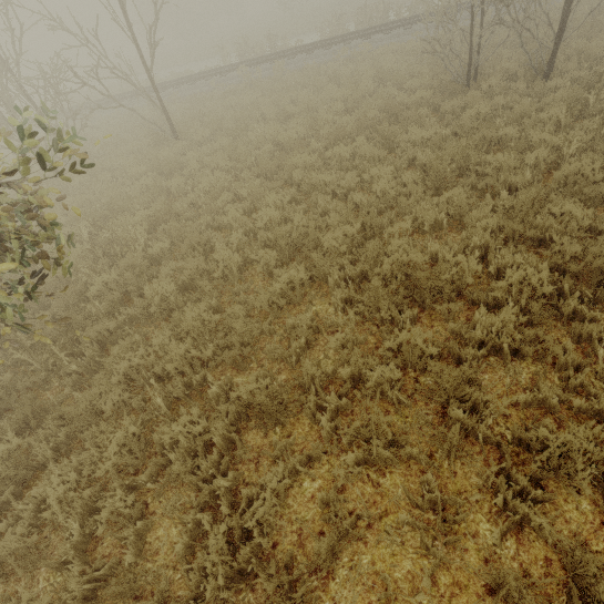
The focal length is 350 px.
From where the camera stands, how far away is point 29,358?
5851mm

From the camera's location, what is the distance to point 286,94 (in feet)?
44.9

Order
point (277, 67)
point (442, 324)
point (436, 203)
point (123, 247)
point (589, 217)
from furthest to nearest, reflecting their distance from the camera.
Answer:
1. point (277, 67)
2. point (123, 247)
3. point (436, 203)
4. point (589, 217)
5. point (442, 324)

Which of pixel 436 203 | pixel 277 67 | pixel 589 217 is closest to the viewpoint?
pixel 589 217

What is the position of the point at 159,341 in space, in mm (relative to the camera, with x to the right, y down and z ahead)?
(-2109, 576, 5293)

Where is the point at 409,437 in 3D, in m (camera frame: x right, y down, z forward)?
(1.05, 1.31, 3.51)

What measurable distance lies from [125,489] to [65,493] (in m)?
0.65

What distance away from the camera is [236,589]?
3.20m

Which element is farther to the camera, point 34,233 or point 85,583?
point 34,233

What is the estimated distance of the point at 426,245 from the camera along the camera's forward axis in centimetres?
555

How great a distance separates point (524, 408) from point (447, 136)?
6417 millimetres

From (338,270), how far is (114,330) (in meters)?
3.91

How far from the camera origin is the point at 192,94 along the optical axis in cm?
1872

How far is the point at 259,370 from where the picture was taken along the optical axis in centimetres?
501

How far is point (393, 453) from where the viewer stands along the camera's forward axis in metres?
3.53

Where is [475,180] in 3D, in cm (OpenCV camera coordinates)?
(331, -233, 662)

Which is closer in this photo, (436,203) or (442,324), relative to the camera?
(442,324)

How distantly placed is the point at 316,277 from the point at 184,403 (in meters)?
2.75

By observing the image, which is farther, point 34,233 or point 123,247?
point 123,247

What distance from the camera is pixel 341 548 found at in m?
3.16

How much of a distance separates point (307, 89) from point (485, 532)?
15738mm

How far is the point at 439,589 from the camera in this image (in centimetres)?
297

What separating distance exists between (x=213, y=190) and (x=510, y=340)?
23.7ft
